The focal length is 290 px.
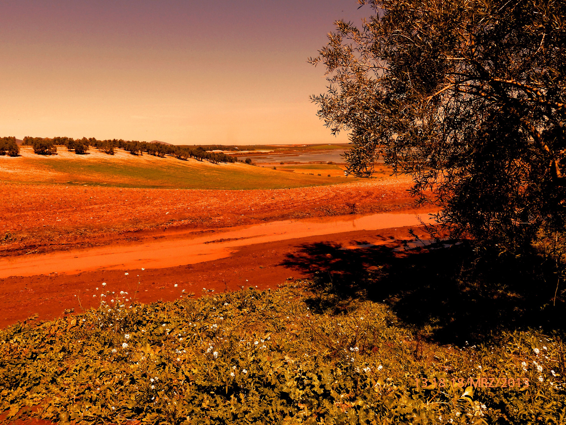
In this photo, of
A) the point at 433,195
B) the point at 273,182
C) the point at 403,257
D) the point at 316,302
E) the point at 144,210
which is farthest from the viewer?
the point at 273,182

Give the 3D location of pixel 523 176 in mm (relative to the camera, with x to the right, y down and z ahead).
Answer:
(6479, -980, 7805)

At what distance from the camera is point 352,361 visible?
6273 millimetres

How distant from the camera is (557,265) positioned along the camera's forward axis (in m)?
8.09

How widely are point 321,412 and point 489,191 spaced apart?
707cm

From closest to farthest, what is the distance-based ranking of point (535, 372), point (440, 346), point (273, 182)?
point (535, 372) → point (440, 346) → point (273, 182)

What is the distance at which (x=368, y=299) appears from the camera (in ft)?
35.5

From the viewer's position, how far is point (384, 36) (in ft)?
31.0

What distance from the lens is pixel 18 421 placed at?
17.1ft

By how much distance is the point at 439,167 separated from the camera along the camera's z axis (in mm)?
7711

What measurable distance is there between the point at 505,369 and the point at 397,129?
237 inches

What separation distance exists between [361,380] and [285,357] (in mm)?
1536

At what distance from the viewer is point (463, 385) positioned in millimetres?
5344

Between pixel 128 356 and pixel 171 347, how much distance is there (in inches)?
38.6

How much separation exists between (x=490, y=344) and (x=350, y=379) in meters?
4.53

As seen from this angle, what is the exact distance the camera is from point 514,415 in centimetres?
454

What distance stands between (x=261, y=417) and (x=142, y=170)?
51460mm

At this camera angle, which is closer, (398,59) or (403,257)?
(398,59)

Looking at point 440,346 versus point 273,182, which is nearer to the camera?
point 440,346

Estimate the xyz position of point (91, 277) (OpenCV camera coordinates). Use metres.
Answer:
(-8.51, 2.88, 12.89)

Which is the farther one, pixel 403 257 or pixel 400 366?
pixel 403 257

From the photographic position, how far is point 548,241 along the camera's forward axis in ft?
31.8

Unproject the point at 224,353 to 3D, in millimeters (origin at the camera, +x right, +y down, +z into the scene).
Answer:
(-1323, 3194, 6562)
